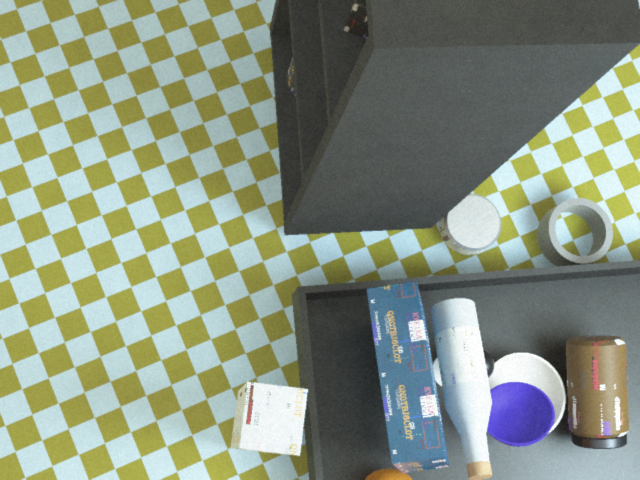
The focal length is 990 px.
1. I'd like the distance from the camera to pixel <328, 387>.
About 1.37 m
2. camera to the box at <407, 378> distance pls
About 1.18 m
3. Would you say pixel <578, 158> lies more than 2 m from where the camera is?
No
4. Checking: how far is pixel <369, 208> from the box at <407, 378>?
About 0.23 m
5. how far away is the jar at <597, 391> from the camera in this shot
About 1.33 m
